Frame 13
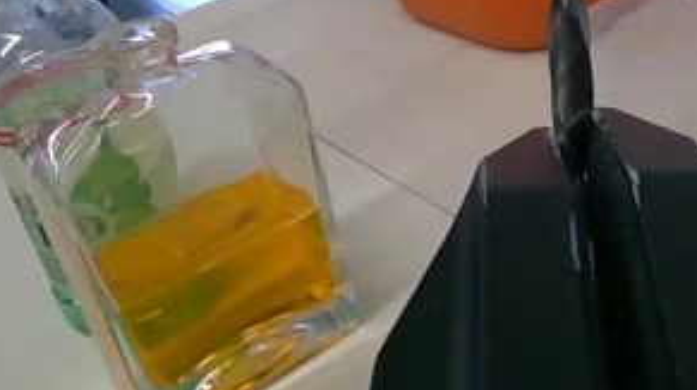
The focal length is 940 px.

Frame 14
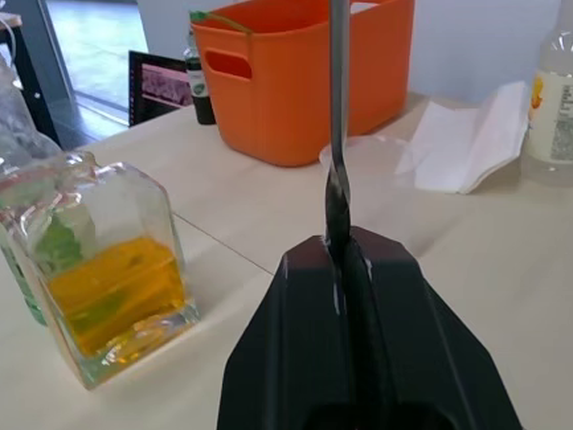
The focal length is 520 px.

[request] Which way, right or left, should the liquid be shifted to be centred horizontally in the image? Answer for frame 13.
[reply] Right
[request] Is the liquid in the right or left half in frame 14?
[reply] Left
